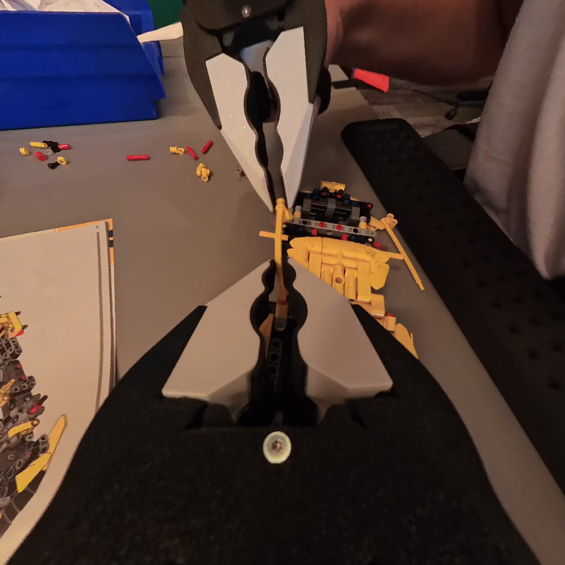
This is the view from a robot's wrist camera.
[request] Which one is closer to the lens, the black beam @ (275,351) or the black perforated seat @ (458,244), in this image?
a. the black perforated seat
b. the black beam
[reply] b. the black beam
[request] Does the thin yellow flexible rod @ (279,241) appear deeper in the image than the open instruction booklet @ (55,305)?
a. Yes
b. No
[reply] b. No
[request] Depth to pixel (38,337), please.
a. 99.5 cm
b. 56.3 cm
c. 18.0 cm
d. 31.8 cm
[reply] c. 18.0 cm
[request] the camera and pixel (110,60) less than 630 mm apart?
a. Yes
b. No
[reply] a. Yes
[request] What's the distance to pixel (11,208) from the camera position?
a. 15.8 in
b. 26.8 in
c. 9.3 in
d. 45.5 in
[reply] c. 9.3 in
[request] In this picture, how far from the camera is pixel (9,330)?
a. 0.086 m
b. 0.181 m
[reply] b. 0.181 m
